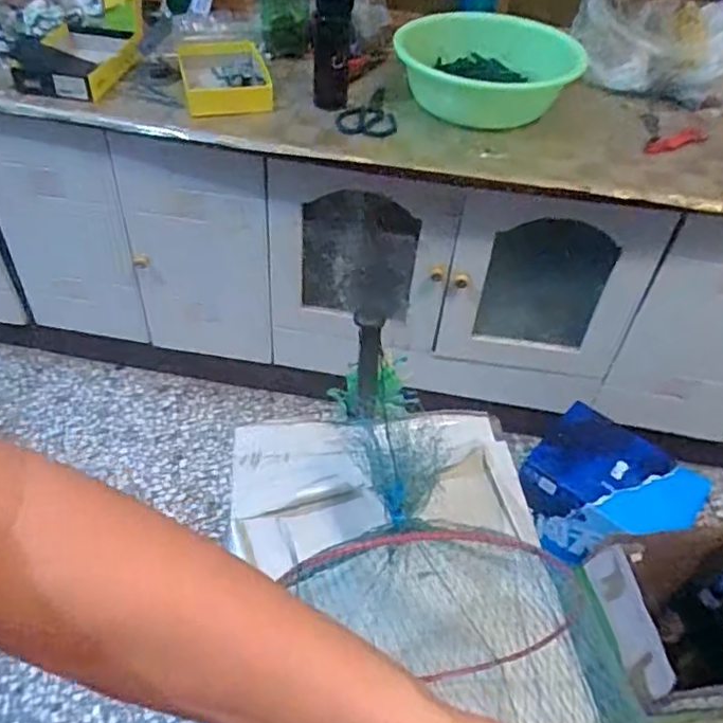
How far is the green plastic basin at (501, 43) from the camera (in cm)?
127.5
